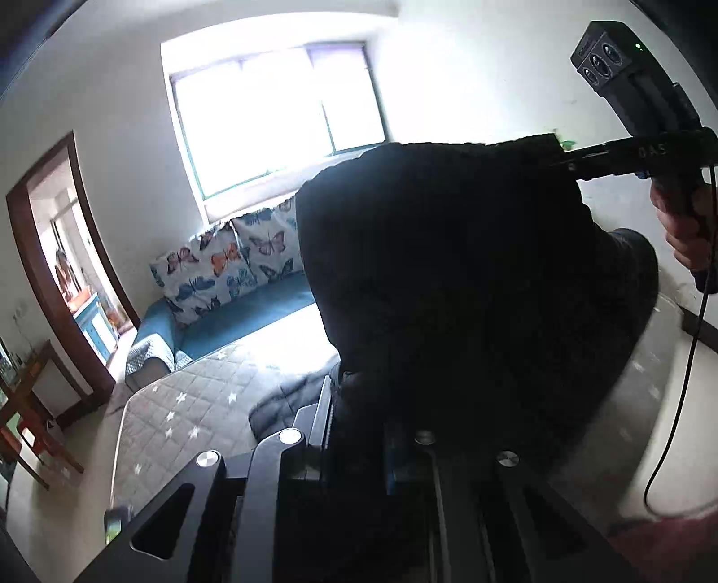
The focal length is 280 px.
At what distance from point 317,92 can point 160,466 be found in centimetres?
376.7

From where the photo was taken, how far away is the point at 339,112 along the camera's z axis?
2.869 meters

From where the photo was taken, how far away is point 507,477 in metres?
0.061

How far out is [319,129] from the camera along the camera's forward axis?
2.829m

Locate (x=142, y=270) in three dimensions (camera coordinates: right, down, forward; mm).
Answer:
(-2047, -393, 1920)

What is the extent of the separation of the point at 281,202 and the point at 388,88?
2.564 metres

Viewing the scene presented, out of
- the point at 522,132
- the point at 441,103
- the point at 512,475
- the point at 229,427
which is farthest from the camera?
the point at 441,103

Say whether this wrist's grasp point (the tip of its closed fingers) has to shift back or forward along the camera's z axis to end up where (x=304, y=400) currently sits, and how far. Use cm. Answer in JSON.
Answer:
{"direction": "forward", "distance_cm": 21.7}

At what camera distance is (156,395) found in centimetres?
46.7

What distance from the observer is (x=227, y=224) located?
1.868 meters

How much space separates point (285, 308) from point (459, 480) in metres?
1.626

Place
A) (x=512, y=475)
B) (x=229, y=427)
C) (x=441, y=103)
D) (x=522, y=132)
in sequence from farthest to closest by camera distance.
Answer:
1. (x=441, y=103)
2. (x=522, y=132)
3. (x=229, y=427)
4. (x=512, y=475)

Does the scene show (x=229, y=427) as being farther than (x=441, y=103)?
No

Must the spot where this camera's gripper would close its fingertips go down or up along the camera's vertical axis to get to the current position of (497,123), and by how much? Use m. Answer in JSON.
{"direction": "up", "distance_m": 1.753}

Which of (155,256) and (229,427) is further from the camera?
(155,256)

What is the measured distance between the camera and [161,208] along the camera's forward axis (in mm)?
1850

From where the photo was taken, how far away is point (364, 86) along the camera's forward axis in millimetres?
2830

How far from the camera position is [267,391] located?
1.395 ft

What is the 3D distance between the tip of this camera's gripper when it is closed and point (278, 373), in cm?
36.9

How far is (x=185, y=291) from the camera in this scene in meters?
1.847

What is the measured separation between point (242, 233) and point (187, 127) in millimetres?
1495

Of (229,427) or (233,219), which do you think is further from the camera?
(233,219)

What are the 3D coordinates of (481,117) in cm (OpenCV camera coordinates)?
(115.3, -186.1, 191.6)

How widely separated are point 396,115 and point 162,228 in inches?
127.48

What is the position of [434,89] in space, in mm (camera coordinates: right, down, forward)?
(816, -2491, 2189)

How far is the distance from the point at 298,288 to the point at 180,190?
60.71 inches

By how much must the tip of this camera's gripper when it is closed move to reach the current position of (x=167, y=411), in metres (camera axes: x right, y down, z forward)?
(-0.391, 0.165, 0.291)
